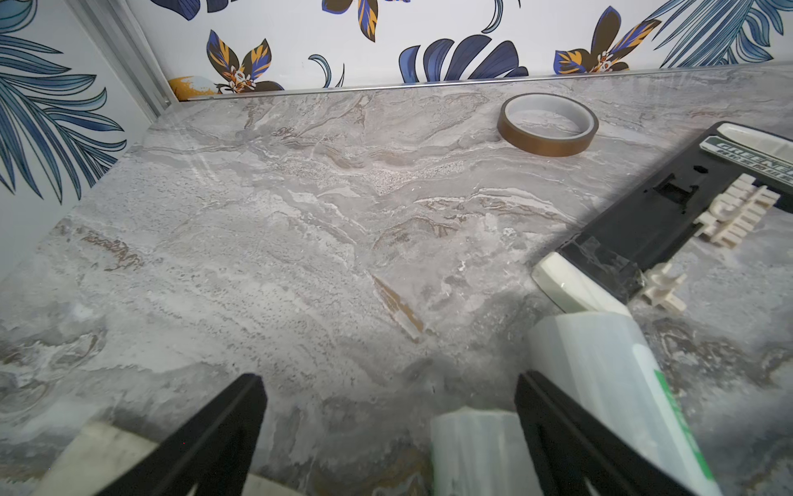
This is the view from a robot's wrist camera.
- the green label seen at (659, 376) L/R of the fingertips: right
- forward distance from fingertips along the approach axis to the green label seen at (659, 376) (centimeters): 0.7
